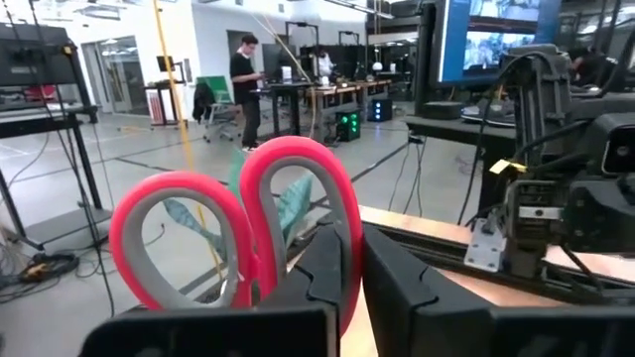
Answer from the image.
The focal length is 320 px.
Distance from the spot at pixel 384,198 to the spot at pixel 575,183?
(a) 134.2 centimeters (b) 614.5 centimeters (c) 287.1 centimeters
c
Using depth, how far is the spot at pixel 270,259 from the spot at pixel 84,274?
(a) 938.1 centimeters (b) 257.6 centimeters (c) 491.6 centimeters (d) 135.0 centimeters
b
Which has more distance from the camera: the spot at pixel 384,198 or the spot at pixel 340,77?
(a) the spot at pixel 340,77 (b) the spot at pixel 384,198
a
How far off is the spot at pixel 84,274 from whoever took this picture?
(a) 427.0 centimeters (b) 208.8 centimeters
b
How much larger is the depth of the spot at pixel 540,42 than that of the spot at pixel 575,183?
(a) 156.5 centimeters (b) 90.8 centimeters (c) 464.5 centimeters (d) 269.6 centimeters
b
The spot at pixel 590,273 is how far from the camera?
(a) 26.3 centimeters (b) 45.4 centimeters (c) 15.2 centimeters (d) 78.2 centimeters
b
Tell me if the spot at pixel 270,259 is beyond 15 centimeters from the camera.
(a) Yes (b) No
b
How far from the spot at pixel 590,273 is the spot at pixel 340,77?
(a) 1039.7 centimeters (b) 517.7 centimeters
b
